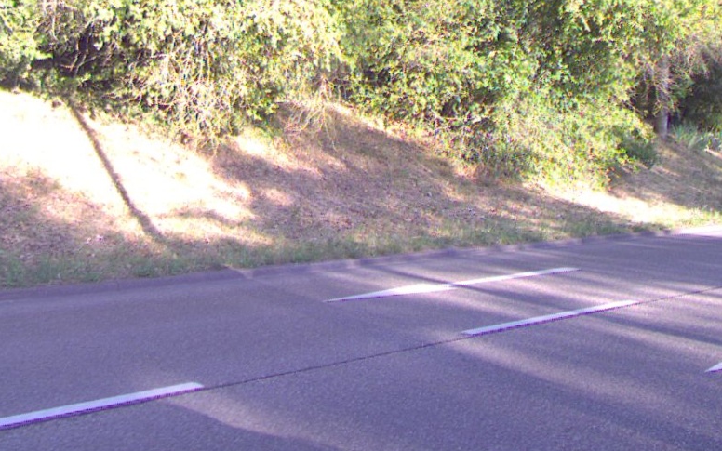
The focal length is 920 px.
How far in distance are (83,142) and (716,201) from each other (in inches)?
670

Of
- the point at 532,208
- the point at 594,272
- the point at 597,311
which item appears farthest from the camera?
the point at 532,208

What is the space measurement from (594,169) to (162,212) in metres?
13.7

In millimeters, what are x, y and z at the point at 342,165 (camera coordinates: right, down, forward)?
(-398, -1160, 18738)

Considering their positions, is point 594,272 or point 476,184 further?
point 476,184

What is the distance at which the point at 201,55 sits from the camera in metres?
15.5

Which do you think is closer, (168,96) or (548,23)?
(168,96)

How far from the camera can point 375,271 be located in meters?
11.9

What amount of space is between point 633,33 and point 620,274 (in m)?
11.0

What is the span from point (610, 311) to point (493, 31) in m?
14.2

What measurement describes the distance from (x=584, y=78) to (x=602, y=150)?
185 cm

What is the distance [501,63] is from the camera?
2107 cm

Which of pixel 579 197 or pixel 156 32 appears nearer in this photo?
pixel 156 32

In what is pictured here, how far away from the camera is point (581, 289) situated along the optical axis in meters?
11.0

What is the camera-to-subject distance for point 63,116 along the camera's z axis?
15.9m

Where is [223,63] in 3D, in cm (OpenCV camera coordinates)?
(-266, -302, 1761)

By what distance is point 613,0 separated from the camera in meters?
21.6

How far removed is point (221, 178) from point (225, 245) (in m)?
3.93

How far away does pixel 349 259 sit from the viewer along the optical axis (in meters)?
12.7

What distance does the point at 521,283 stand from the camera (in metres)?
11.2

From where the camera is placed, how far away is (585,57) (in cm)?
2330

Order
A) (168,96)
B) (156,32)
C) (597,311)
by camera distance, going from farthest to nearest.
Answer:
(168,96)
(156,32)
(597,311)

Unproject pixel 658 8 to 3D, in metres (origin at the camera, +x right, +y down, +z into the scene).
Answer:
(6.60, -4.75, 21.93)
